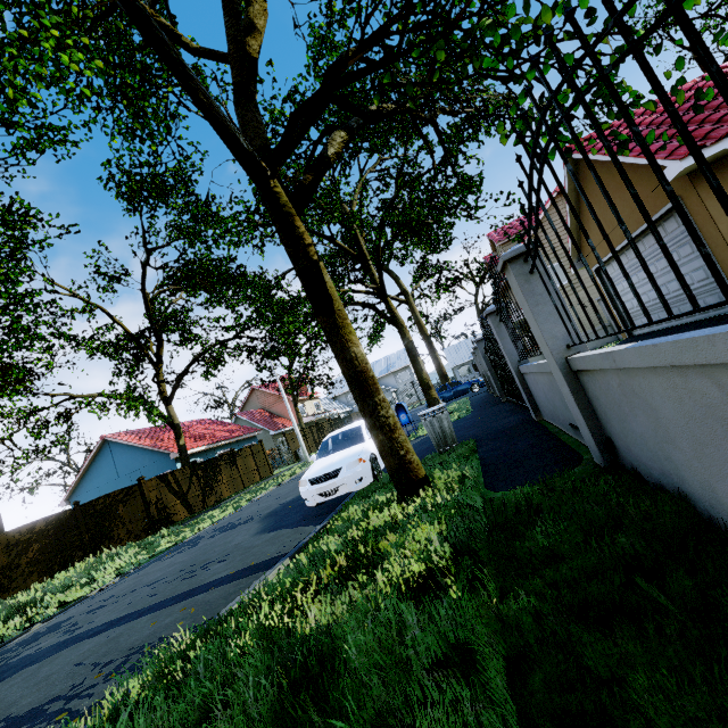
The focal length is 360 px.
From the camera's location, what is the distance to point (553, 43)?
1913mm

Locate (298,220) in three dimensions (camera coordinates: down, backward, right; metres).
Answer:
(-1.93, -4.88, -0.88)

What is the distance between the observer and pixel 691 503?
253cm

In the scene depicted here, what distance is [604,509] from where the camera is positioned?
2.96m

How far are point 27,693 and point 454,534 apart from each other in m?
5.34

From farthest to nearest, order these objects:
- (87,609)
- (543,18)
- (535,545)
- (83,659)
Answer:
(87,609)
(83,659)
(543,18)
(535,545)

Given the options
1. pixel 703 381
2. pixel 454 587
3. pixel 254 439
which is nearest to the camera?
pixel 703 381

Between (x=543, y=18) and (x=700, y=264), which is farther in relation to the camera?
(x=700, y=264)

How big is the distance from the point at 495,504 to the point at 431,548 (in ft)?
3.65

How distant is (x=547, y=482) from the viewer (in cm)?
399

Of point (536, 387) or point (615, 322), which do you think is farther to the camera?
point (536, 387)

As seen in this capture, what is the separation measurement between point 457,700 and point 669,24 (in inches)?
240

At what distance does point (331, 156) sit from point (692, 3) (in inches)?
171

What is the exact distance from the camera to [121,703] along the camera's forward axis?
2.95m

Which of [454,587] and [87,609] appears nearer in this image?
[454,587]

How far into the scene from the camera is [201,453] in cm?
2703

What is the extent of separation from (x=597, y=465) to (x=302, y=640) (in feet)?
10.8

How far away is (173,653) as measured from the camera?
10.6ft

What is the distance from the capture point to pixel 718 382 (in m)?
1.71

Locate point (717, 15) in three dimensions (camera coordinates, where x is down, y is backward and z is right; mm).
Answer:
(-3420, -3570, 3464)

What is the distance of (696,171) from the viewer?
271 inches

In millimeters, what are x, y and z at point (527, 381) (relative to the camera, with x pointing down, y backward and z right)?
(349, -7211, 3234)

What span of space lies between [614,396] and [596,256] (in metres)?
1.29
